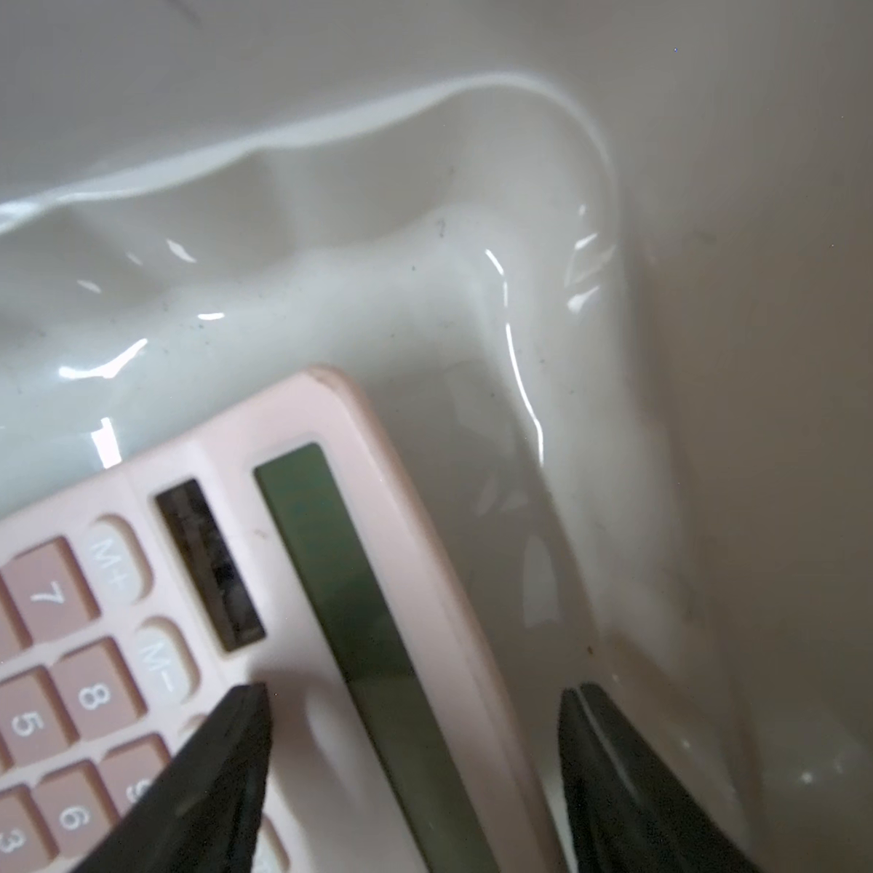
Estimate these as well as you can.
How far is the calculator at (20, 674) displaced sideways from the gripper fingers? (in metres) 0.087 m left
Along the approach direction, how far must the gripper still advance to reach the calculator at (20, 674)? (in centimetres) around 0.8 cm
